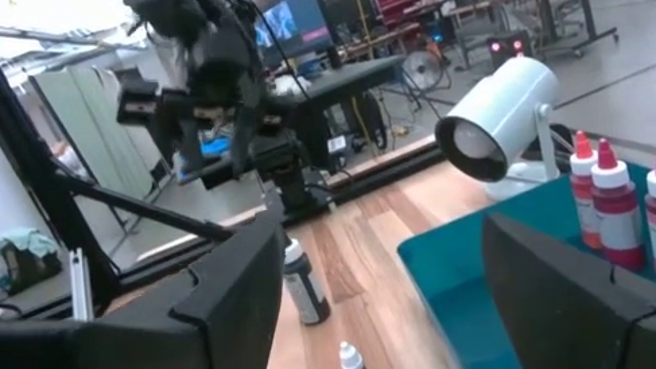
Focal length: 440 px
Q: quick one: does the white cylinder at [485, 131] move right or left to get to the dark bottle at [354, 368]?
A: left
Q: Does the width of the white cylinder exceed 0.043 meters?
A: Yep.
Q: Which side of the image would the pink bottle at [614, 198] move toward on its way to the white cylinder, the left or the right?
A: left
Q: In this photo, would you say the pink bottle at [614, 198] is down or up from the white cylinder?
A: down
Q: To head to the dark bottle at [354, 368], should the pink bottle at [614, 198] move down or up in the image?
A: down
